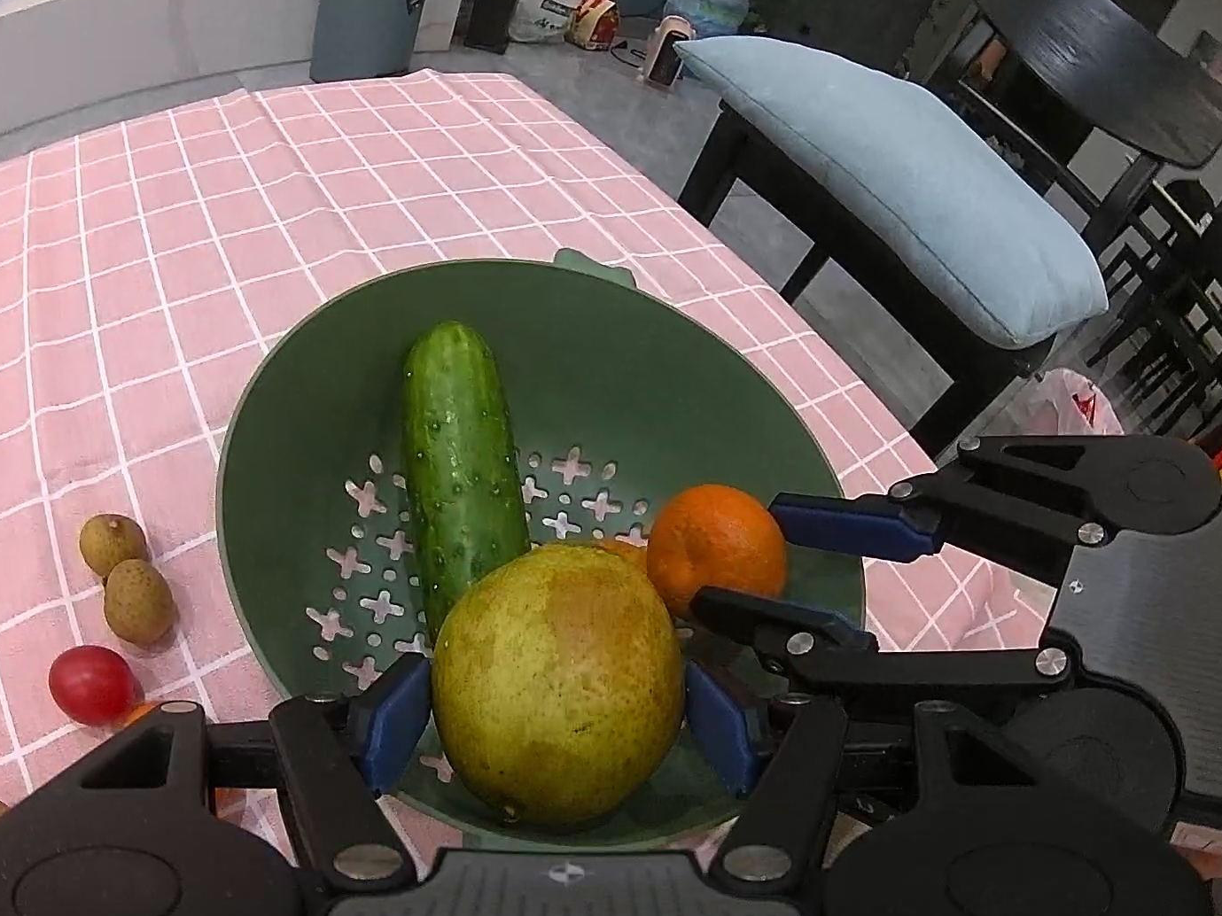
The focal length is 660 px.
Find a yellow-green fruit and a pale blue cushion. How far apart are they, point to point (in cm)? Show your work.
Yellow-green fruit: pixel (559, 698), depth: about 13.1 cm
Pale blue cushion: pixel (883, 147), depth: about 43.5 cm
Offset in the image plane: about 42.5 cm
Depth offset = 43.5 - 13.1 = 30.4 cm
Straight-line distance = sqrt(offset in the image plane^2 + depth offset^2) = sqrt(42.5^2 + 30.4^2) = 52.3 cm
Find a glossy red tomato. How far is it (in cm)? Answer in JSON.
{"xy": [91, 682], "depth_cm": 15.7}
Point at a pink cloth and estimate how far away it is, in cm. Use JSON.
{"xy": [66, 319], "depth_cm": 24.4}
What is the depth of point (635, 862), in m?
0.059
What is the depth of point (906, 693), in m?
0.121
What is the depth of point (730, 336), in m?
0.370
